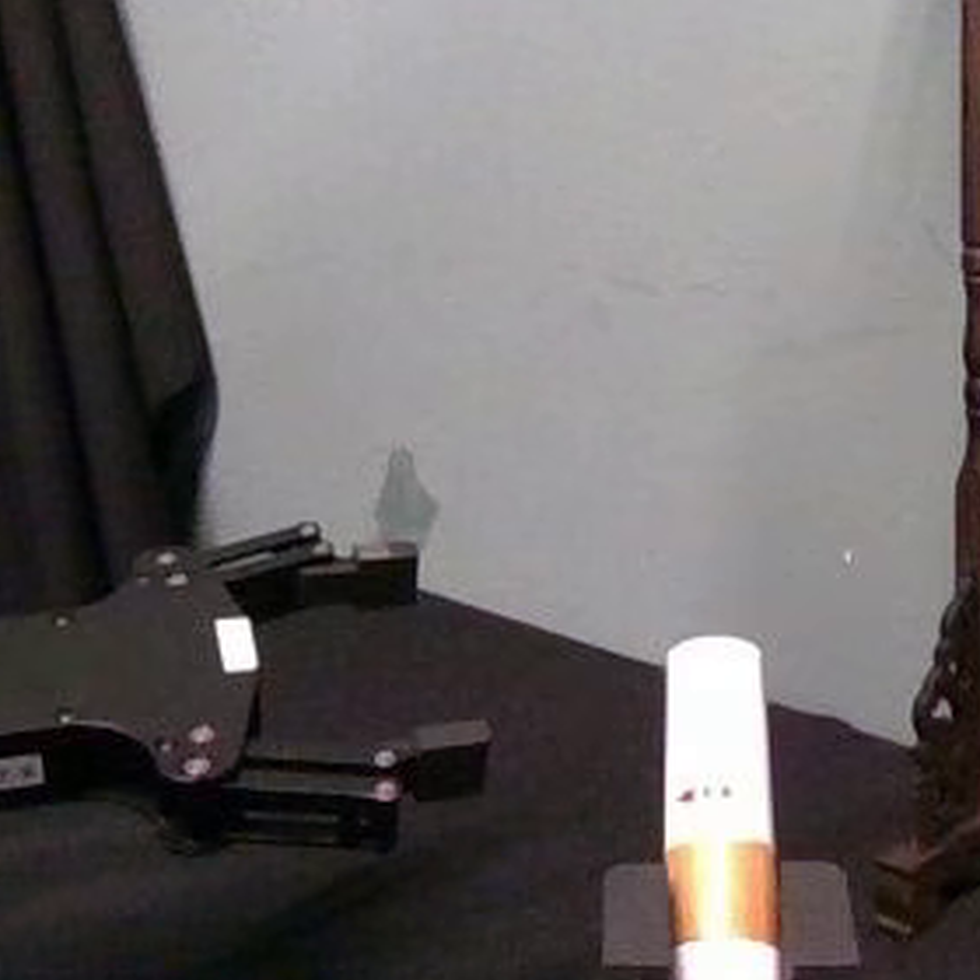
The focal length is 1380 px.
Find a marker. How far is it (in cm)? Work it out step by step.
Position in the image: (719, 834)
Opposite edges: (672, 912), (776, 908)
Size in the image = sqrt((776 - 672)**2 + (912 - 908)**2) = 104 px
Actual size ~ 1.2 cm
Distance from the camera = focal length * actual size / size in the image = 1380 * 1.2 / 104 = 15.9 cm
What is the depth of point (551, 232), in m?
0.662
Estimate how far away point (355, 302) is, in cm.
80.8
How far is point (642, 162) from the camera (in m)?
0.608
